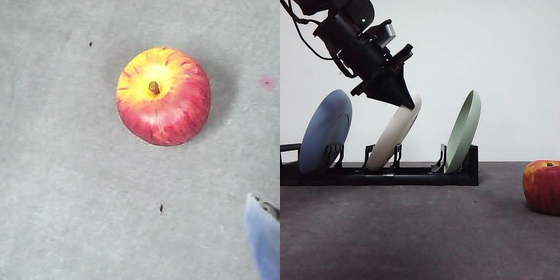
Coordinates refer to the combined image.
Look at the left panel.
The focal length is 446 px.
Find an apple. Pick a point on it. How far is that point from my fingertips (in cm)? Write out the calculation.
Where the fingertips would meet: at (101, 206), depth ~ 13.4 cm
Apple: at (164, 95), depth ~ 32.0 cm
Ahead = object depth - fingertip depth = 32.0 - 13.4 = 18.6 cm
Right of the fingertips ~ 4.5 cm
Down from the fingertips ~ -4.3 cm
Straight-line distance = sqrt(ahead**2 + right**2 + down**2) = sqrt(18.6**2 + 4.5**2 + (-4.3)**2) = 19.6 cm
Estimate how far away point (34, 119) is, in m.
0.403
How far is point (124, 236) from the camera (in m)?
0.351
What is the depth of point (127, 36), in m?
0.410
